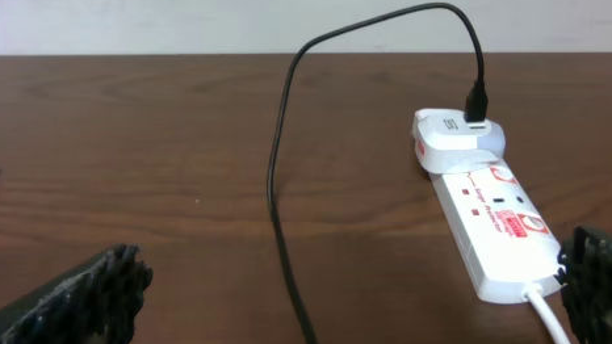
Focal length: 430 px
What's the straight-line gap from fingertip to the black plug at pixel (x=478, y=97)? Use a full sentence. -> The black plug at pixel (x=478, y=97) is located 10.9 inches from the end effector's fingertips.
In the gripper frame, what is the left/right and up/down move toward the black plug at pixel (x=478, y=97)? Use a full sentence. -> Aligning the claw with the black plug at pixel (x=478, y=97) in the gripper's frame takes 4.3 inches right and 2.1 inches down.
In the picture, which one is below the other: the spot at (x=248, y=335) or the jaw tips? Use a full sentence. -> The spot at (x=248, y=335) appears below the jaw tips in the picture.
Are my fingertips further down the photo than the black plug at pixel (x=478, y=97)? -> Yes.
